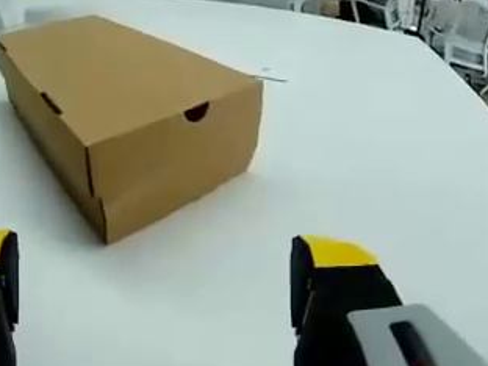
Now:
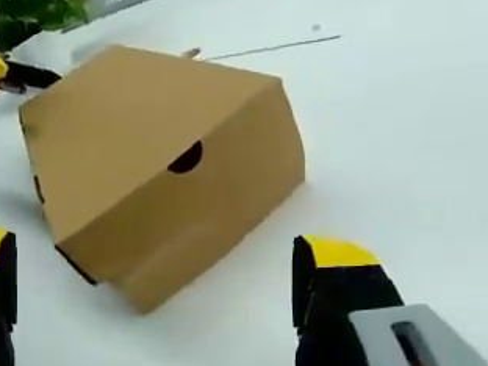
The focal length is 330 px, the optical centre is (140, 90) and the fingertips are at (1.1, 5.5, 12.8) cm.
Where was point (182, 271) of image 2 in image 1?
[149, 212]
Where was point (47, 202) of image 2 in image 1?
[64, 113]
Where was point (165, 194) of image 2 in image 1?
[165, 136]
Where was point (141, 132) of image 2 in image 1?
[145, 85]
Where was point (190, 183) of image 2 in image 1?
[186, 135]
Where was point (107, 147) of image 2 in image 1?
[113, 88]
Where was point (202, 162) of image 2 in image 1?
[199, 121]
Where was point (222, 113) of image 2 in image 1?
[221, 90]
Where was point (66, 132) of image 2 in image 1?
[61, 65]
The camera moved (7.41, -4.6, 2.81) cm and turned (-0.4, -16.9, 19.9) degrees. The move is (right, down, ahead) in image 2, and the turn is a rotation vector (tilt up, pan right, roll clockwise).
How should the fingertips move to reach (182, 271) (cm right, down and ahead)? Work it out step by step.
Match in image 1: (149, 212)
Lens distortion: large, but it mostly cancels out here
Corrected for the turn = (149, 212) rotated by (0.4, 16.9, -19.9) degrees = (293, 190)
Disparity in x = 293 − 182 = 111 px
Pixels from centre = 293 − 140 = 153 px
Depth = (focal length × move right − pixels from centre × move ahead) / disparity = (330 × 7.41 − 153 × 2.81) / 111 = (2445.3 − 429.93) / 111 = 2015.37 / 111 = 18.2 cm
Right of the camera ≈ 2.6 cm
Down from the camera ≈ 11.2 cm
From the fingertips = (right, down, depth) − fingertips = (2.6, 11.2, 18.2) − (1.1, 5.5, 12.8) = (1.5, 5.7, 5.4) cm
Would the fingertips close on that exact spot? no
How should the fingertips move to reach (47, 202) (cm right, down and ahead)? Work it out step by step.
Match in image 1: (64, 113)
Lens distortion: large, but it mostly cancels out here
Corrected for the turn = (64, 113) rotated by (0.4, 16.9, -19.9) degrees = (172, 118)
Disparity in x = 172 − 47 = 125 px
Pixels from centre = 172 − 140 = 32 px
Depth = (focal length × move right − pixels from centre × move ahead) / disparity = (330 × 7.41 − 32 × 2.81) / 125 = (2445.3 − 89.92) / 125 = 2355.38 / 125 = 18.8 cm
Right of the camera ≈ -5.7 cm
Down from the camera ≈ 6.9 cm
From the fingertips = (right, down, depth) − fingertips = (-5.7, 6.9, 18.8) − (1.1, 5.5, 12.8) = (-6.8, 1.4, 6.0) cm
Would the fingertips close on that exact spot? no
